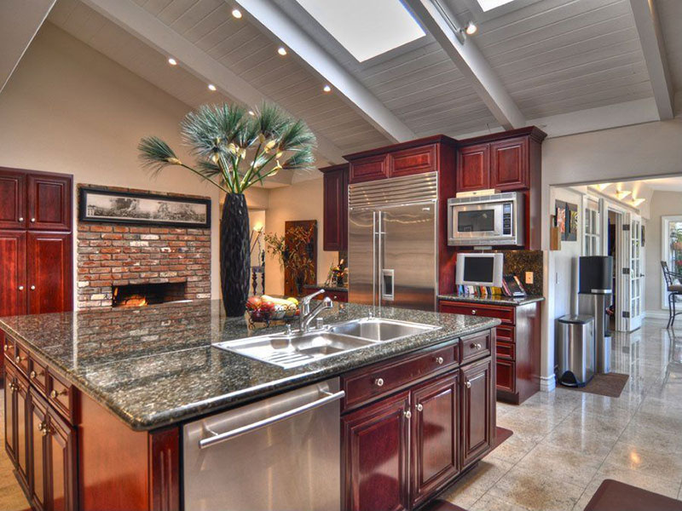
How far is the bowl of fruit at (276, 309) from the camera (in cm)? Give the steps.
Edges: (246, 307), (300, 312)
Real size ≈ 29.0 cm
Apparent size = √((300 − 246)² + (312 − 307)²) = 54 px
Focal length ≈ 420 px
Depth = focal length × real size / apparent size = 420 × 29.0 / 54 = 225.6 cm
